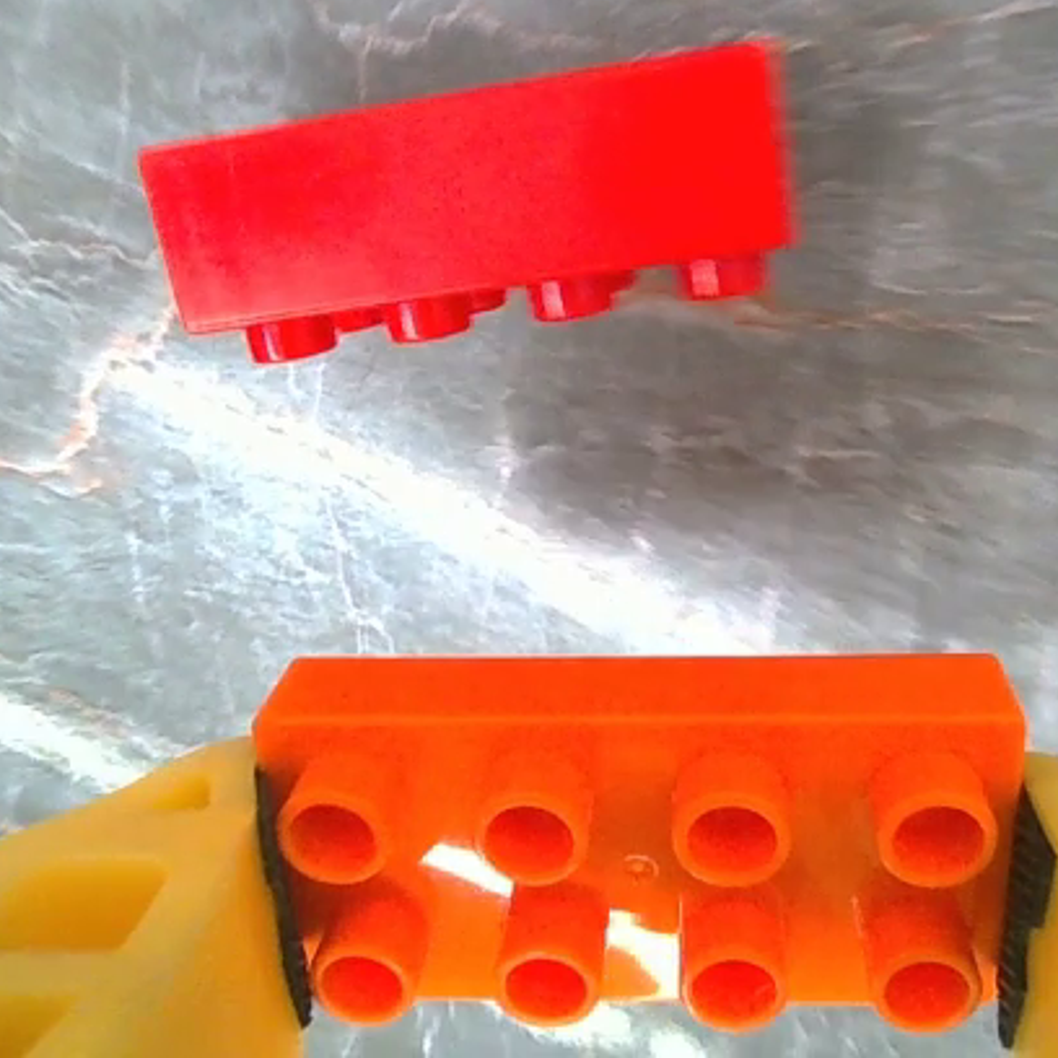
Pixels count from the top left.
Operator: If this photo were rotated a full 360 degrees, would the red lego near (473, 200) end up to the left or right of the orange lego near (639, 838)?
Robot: Left
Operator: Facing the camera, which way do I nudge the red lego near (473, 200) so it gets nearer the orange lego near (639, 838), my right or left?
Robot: Left
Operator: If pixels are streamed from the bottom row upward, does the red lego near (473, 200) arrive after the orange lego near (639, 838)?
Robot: Yes
